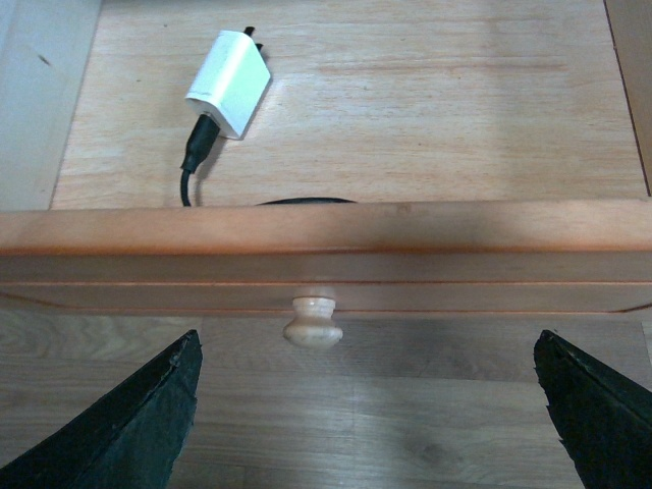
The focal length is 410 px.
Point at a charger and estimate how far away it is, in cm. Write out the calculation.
Pixel: (229, 83)
Edges: (179, 186), (252, 40)
Apparent size = √((252 − 179)² + (186 − 40)²) = 163 px
Actual size ≈ 8.9 cm
Distance from the camera = focal length × actual size ÷ apparent size = 410 × 8.9 ÷ 163 = 22.4 cm
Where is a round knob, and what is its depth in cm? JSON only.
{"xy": [313, 321], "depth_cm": 16.0}
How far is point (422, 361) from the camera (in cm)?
46.7
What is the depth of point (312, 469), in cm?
45.0
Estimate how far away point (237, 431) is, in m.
0.470
